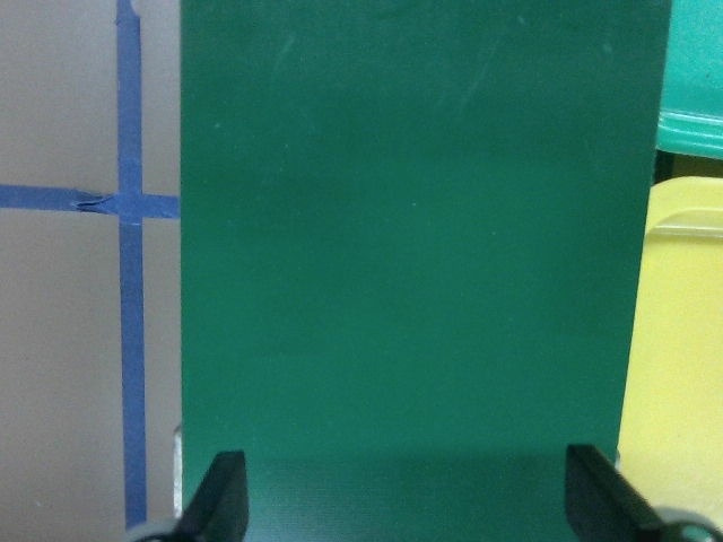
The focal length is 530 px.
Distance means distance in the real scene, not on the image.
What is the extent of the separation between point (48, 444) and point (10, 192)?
117 millimetres

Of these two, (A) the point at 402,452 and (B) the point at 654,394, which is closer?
(A) the point at 402,452

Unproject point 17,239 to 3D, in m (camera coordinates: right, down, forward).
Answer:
(-0.152, -0.014, 0.230)

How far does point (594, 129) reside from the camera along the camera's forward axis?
0.166 m

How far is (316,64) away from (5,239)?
16.7 centimetres

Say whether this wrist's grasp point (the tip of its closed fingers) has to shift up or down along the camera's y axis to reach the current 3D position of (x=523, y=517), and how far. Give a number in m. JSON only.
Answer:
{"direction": "down", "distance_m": 0.029}

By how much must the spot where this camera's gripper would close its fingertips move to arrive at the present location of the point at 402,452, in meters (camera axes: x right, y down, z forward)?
(0.001, 0.004, 0.019)

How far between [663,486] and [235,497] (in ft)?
0.750

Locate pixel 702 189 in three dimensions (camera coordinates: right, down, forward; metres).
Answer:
(0.136, -0.033, 0.211)

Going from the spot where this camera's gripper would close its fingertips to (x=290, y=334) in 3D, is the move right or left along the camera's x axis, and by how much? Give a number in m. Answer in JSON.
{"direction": "left", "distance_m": 0.035}

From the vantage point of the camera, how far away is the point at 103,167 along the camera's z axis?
226 millimetres

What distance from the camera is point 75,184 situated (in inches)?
8.95

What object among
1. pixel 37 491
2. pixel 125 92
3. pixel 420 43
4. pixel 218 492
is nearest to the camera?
pixel 218 492

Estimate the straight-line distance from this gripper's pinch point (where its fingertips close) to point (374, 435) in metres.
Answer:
0.019

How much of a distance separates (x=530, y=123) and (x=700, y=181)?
0.315 feet

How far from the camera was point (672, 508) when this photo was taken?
0.264m

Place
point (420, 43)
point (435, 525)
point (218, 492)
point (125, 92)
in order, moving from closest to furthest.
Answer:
point (218, 492) < point (420, 43) < point (435, 525) < point (125, 92)

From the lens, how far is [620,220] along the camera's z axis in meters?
0.171

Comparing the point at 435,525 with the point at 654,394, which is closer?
the point at 435,525

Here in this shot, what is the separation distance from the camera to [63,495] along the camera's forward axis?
0.248 m

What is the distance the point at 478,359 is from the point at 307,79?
0.343 feet

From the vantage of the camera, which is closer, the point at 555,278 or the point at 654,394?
the point at 555,278

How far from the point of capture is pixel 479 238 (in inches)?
6.66

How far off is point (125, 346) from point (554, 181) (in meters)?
0.193

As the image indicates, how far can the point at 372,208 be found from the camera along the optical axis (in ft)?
0.543

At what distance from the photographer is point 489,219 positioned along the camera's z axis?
6.63 inches

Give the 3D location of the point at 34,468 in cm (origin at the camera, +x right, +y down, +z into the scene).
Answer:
(-15.5, 9.3, 24.6)
